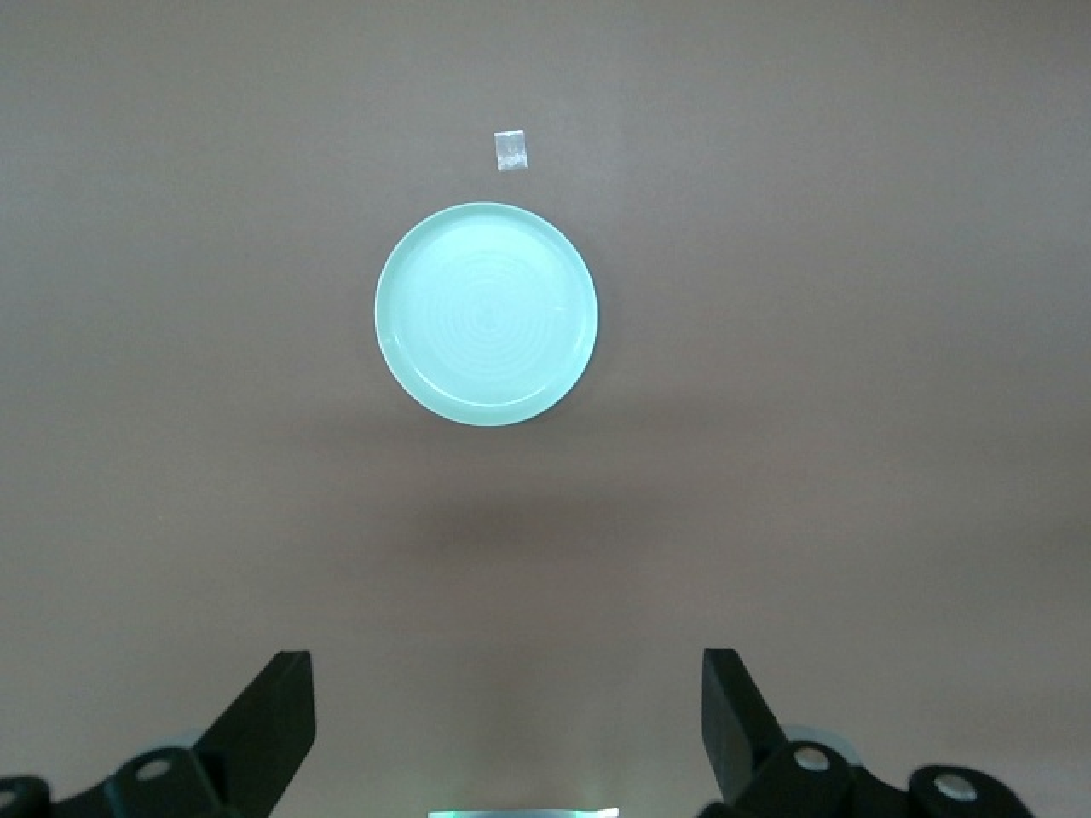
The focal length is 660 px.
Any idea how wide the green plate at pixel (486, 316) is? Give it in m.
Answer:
0.189 m.
